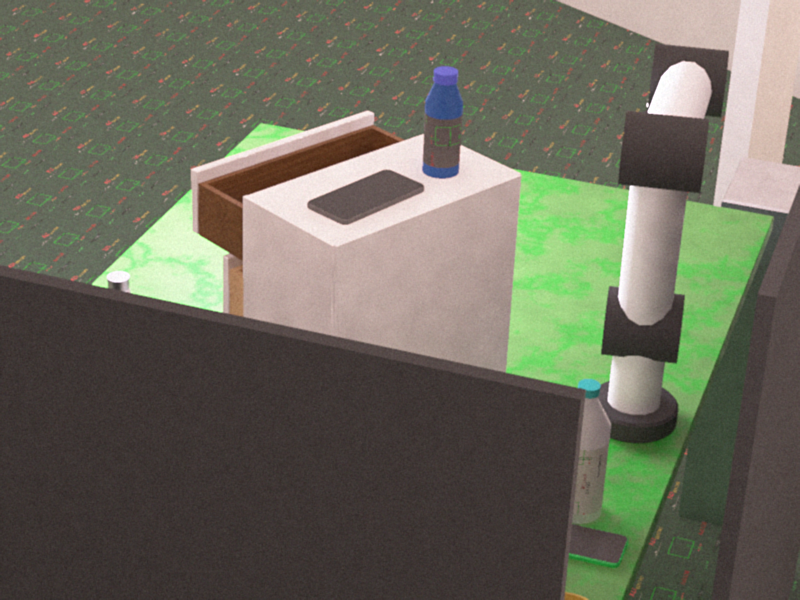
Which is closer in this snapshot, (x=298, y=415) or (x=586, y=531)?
(x=298, y=415)

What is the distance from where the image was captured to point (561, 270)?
127.53 inches

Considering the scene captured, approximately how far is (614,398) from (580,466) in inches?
10.35

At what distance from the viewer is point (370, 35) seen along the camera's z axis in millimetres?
6345

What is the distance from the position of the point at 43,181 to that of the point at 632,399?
9.448 feet

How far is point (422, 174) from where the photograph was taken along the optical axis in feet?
7.844

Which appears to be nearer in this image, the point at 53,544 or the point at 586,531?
the point at 53,544

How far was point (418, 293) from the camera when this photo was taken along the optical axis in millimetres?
2348

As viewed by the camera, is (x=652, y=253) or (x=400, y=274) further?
(x=652, y=253)

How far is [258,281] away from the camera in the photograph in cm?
234.7

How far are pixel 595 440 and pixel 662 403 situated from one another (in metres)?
0.312

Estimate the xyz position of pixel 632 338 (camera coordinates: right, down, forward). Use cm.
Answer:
(33.6, 5.6, 270.3)

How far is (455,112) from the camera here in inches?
92.20

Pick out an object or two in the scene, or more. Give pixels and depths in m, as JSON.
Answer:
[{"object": "phone", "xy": [365, 196], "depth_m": 2.310}]

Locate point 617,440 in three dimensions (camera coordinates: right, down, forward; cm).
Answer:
(32.3, 20.9, 277.7)

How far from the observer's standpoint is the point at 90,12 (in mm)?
6430

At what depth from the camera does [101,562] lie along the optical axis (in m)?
2.083

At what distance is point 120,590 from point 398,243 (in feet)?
1.762
